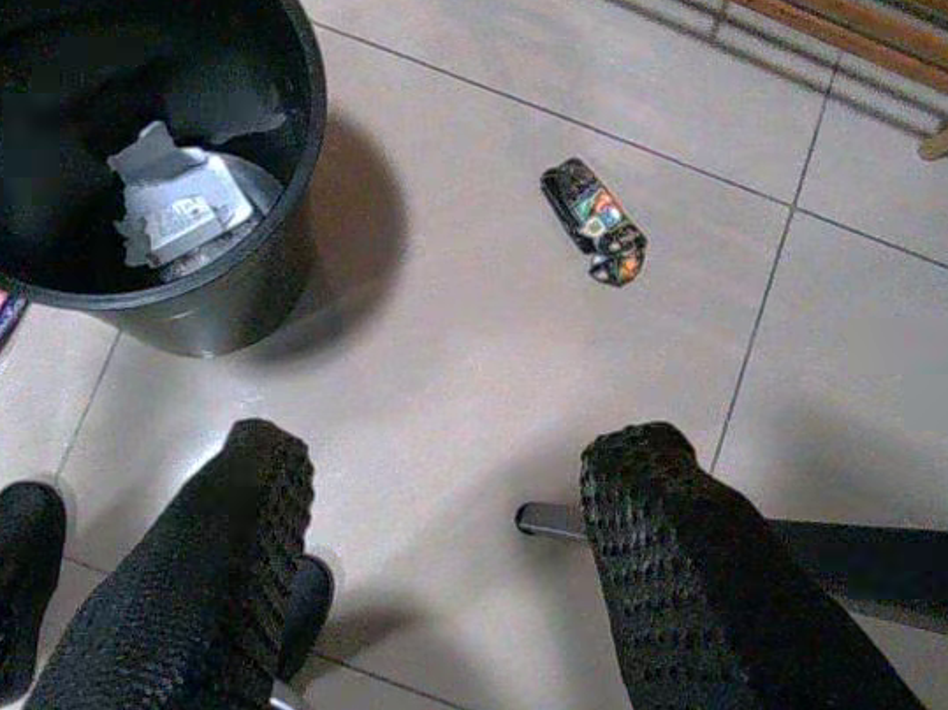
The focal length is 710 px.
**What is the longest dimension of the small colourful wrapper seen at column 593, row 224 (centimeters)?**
12.8 centimeters

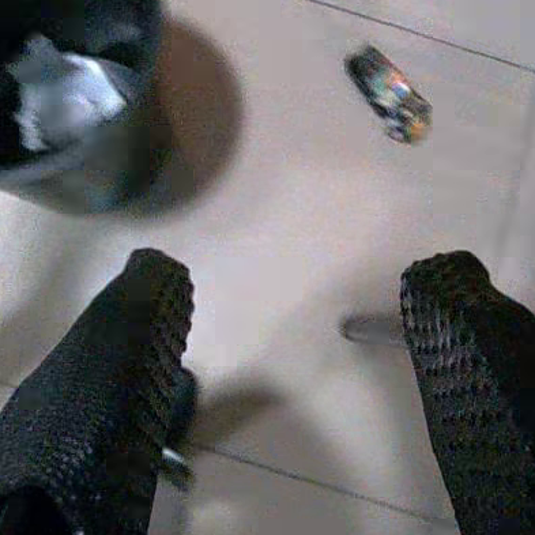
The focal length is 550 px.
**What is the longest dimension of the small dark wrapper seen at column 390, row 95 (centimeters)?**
12.9 centimeters

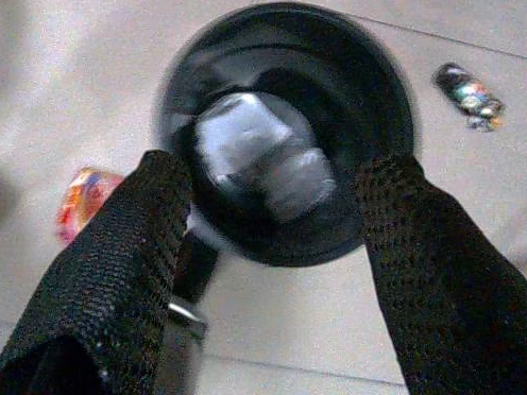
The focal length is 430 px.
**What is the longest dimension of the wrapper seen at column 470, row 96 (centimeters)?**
13.0 centimeters

